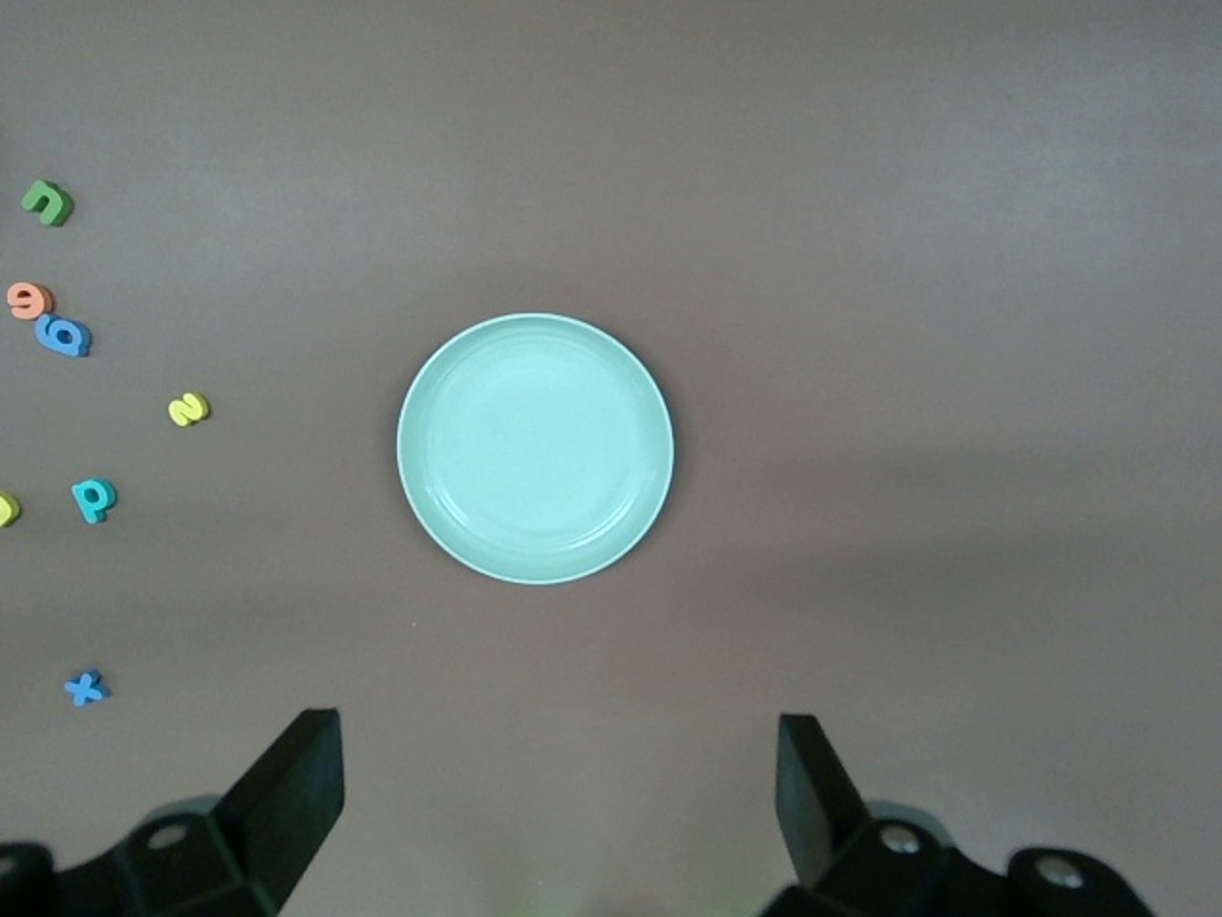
Before the grasp: does the blue plate at [537, 440] fit within a 4 inches grip aperture?
1: No
2: Yes
1
Range to the blue plate at [537, 440]?
1: 15.4 inches
2: 21.7 inches
2
